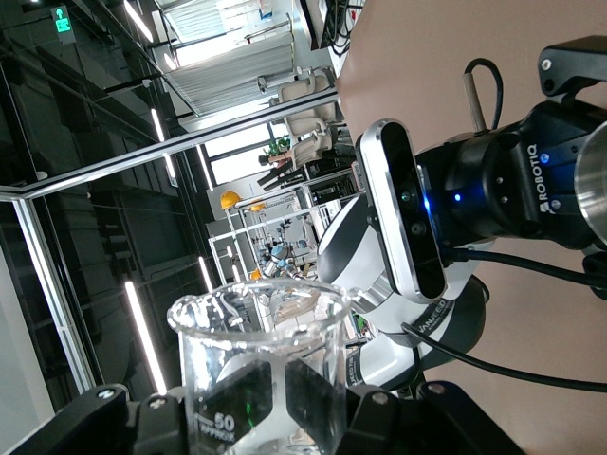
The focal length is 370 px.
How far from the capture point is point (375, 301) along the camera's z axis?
0.305 metres

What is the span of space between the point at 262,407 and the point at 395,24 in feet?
2.407

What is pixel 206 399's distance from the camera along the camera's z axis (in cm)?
9.5

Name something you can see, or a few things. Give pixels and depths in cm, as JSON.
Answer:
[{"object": "cup", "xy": [258, 365], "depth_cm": 9.2}]

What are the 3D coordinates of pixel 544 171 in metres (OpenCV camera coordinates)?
(0.117, -0.028, 0.177)

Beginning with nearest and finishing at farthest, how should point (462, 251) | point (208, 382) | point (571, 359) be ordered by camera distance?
point (208, 382), point (462, 251), point (571, 359)

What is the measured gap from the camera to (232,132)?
129.6 cm

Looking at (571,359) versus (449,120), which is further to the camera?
(449,120)

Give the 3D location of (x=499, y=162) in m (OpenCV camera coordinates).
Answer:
(0.103, -0.036, 0.195)

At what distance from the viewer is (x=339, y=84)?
4.022ft

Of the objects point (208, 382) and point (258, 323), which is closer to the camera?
point (208, 382)

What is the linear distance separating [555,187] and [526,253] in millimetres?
364

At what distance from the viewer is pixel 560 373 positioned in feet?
1.663

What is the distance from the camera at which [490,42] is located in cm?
43.3

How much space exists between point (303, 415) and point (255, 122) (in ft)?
4.190

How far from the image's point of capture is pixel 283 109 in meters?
1.274

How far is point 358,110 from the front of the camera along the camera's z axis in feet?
3.623

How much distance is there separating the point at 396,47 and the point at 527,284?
48.2 centimetres
